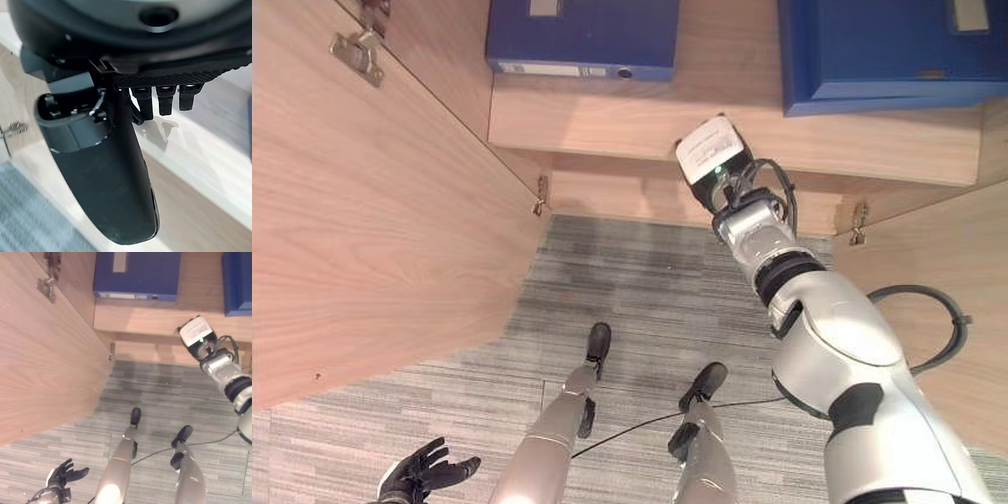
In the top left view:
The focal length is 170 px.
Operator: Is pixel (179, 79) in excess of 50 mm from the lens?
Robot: yes
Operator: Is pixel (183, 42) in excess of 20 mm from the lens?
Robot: yes
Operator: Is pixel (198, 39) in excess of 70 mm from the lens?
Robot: no
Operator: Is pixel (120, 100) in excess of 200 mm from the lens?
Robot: no
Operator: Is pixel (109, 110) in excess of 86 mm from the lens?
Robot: no
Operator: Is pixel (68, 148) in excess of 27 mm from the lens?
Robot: yes
